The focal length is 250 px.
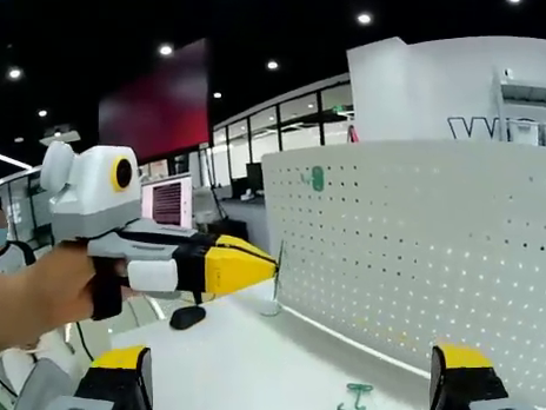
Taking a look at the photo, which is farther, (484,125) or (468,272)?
(484,125)

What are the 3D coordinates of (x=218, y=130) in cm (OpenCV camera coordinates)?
(-135.0, -185.3, 584.5)

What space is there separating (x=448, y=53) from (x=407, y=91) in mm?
728

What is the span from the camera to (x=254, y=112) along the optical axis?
508.2 cm

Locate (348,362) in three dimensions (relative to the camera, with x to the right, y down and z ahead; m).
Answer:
(0.134, 0.280, 0.367)

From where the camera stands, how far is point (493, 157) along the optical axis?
19.8 cm

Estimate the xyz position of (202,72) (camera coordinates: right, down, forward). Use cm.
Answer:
(-20.4, -38.5, 62.6)

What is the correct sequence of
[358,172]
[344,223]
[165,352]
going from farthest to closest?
1. [165,352]
2. [344,223]
3. [358,172]

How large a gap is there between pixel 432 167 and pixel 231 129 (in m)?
5.713

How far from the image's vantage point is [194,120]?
2.152 feet

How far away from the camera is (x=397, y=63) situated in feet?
7.027

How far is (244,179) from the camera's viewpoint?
307.5 cm

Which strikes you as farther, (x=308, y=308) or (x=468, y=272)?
(x=308, y=308)

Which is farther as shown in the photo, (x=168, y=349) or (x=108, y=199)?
(x=168, y=349)

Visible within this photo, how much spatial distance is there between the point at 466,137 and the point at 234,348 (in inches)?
105.72

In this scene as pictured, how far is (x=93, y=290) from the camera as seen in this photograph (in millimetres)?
159

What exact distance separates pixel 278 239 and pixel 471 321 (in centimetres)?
41.9

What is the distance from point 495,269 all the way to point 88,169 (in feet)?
1.360

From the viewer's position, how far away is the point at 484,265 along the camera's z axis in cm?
21.9

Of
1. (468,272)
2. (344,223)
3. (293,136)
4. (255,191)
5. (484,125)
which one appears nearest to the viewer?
(468,272)

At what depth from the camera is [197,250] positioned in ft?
0.508

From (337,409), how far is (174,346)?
36.0 cm

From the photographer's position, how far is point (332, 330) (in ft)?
1.496
